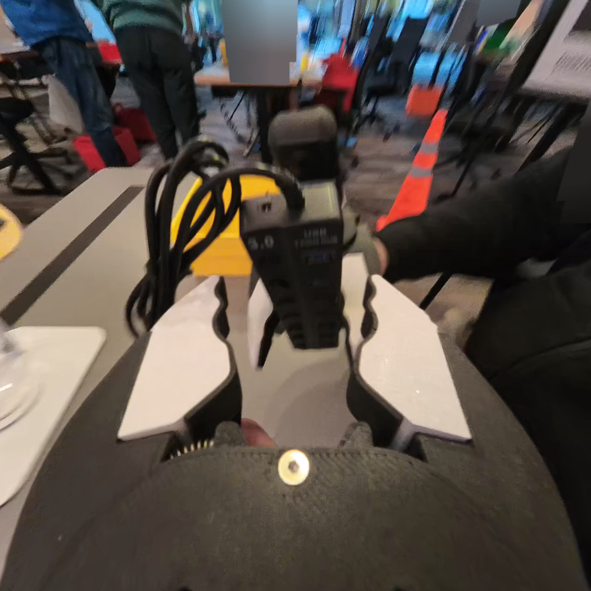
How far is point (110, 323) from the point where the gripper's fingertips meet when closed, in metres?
0.403

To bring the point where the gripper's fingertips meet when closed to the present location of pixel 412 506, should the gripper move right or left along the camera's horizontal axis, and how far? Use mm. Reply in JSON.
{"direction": "right", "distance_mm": 20}

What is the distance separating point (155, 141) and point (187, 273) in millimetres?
3643

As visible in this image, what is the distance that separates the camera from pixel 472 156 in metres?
1.889

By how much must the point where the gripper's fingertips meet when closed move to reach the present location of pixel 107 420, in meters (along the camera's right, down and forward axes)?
(-0.047, 0.041, -0.082)

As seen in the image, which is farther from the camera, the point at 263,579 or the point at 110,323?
the point at 110,323

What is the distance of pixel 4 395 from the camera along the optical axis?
31.9 cm

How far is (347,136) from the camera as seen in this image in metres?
2.846

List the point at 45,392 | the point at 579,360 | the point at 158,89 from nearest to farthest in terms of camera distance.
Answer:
the point at 579,360 → the point at 45,392 → the point at 158,89

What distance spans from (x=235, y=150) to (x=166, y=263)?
125.72 inches

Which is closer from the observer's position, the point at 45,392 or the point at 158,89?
the point at 45,392

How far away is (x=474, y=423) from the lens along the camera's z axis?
0.198 feet

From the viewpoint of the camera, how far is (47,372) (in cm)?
34.7

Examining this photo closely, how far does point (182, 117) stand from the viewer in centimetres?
175.6

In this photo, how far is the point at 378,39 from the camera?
1671 mm

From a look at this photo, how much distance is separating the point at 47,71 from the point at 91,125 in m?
0.333

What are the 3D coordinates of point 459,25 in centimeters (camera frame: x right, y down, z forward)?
(130.9, -216.4, 198.4)

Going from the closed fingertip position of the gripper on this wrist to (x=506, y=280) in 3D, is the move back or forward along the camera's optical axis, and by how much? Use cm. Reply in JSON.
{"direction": "forward", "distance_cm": 22.7}

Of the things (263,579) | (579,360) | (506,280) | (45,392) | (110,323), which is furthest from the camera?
(110,323)

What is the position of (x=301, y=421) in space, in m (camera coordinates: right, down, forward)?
(0.008, 0.156, 0.307)

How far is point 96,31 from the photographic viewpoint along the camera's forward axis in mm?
3360

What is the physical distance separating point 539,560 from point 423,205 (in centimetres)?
168.2

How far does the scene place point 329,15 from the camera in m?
3.570

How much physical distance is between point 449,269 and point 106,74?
3.616 meters

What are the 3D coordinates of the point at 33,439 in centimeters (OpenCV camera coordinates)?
(-31.1, 17.0, 29.4)

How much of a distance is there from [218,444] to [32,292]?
604 millimetres
